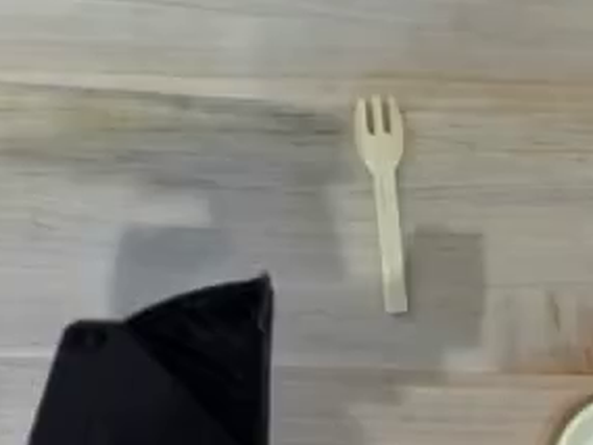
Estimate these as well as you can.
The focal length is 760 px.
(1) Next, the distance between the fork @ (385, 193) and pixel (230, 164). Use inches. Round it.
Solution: 3 inches.
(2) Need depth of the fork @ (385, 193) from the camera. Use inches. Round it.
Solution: 16 inches.
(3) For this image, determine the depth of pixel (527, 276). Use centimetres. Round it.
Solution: 41 centimetres.
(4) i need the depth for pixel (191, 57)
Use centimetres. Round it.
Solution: 39 centimetres.
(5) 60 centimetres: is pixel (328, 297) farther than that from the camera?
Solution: No.
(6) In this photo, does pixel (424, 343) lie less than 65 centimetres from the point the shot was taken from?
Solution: Yes.
